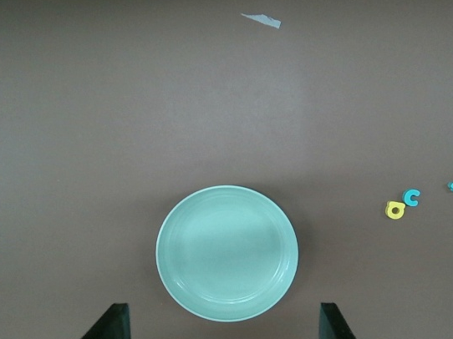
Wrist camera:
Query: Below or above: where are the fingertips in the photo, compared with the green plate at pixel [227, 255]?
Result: below
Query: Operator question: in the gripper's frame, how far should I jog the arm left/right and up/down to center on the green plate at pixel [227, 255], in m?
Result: left 0.016 meters, then down 0.062 meters
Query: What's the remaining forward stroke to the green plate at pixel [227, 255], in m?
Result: 0.302 meters
